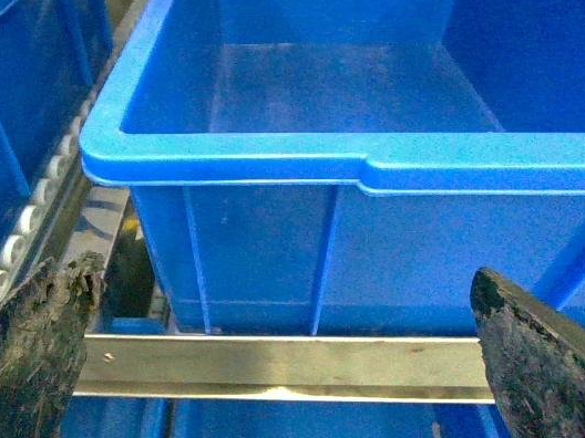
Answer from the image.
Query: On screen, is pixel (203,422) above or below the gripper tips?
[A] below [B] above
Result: [A] below
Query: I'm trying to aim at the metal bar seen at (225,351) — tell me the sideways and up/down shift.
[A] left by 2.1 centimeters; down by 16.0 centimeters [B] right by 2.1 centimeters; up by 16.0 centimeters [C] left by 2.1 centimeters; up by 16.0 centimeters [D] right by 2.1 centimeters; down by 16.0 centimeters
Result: [A] left by 2.1 centimeters; down by 16.0 centimeters
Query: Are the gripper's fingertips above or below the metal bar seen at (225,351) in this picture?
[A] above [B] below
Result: [A] above
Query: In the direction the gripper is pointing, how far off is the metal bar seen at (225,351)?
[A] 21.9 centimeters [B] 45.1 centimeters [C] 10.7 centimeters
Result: [C] 10.7 centimeters
